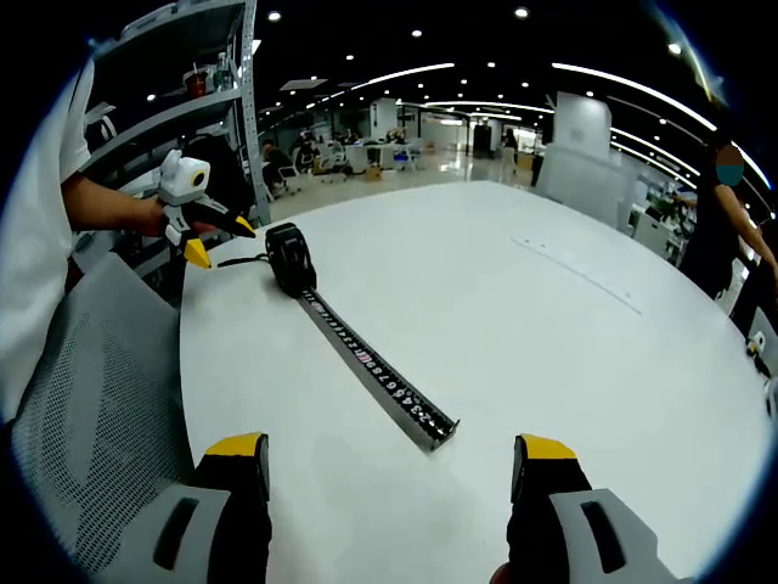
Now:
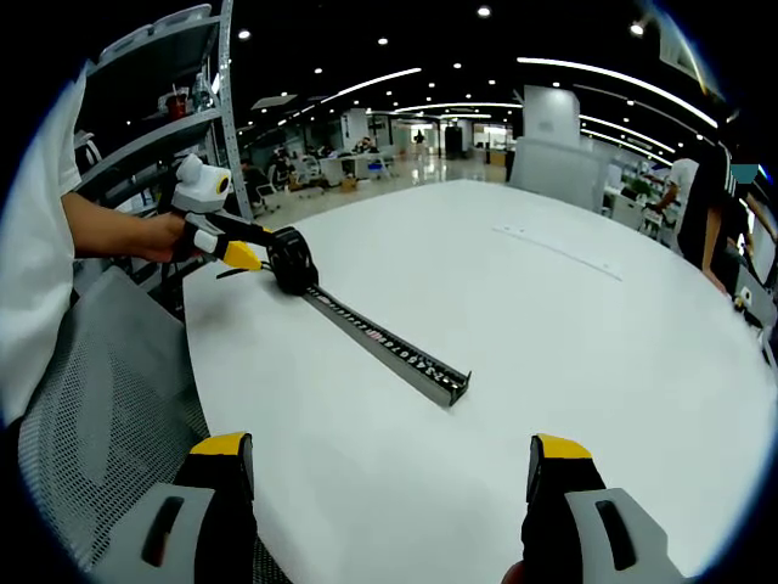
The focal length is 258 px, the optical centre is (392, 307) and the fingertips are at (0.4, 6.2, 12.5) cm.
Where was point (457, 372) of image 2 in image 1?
[445, 416]
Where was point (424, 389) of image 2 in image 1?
[407, 428]
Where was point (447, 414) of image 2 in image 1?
[429, 459]
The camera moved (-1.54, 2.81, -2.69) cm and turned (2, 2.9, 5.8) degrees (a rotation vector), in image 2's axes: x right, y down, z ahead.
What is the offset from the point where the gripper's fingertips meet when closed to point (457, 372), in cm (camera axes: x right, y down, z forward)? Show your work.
In image 1: (445, 416)
Lens distortion: too large to triangulate
Depth ≈ 20.5 cm
Right of the camera ≈ 5.4 cm
Down from the camera ≈ 5.4 cm
From the fingertips = (right, down, depth) - fingertips = (5.4, 5.4, 20.5) - (0.4, 6.2, 12.5) = (5.0, -0.8, 8.0) cm
Between the fingers? no
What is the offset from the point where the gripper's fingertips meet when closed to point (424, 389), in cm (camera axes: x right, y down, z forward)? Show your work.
In image 1: (407, 428)
Lens distortion: too large to triangulate
Depth ≈ 19.8 cm
Right of the camera ≈ 2.6 cm
Down from the camera ≈ 6.6 cm
From the fingertips = (right, down, depth) - fingertips = (2.6, 6.6, 19.8) - (0.4, 6.2, 12.5) = (2.2, 0.4, 7.3) cm
Between the fingers? no
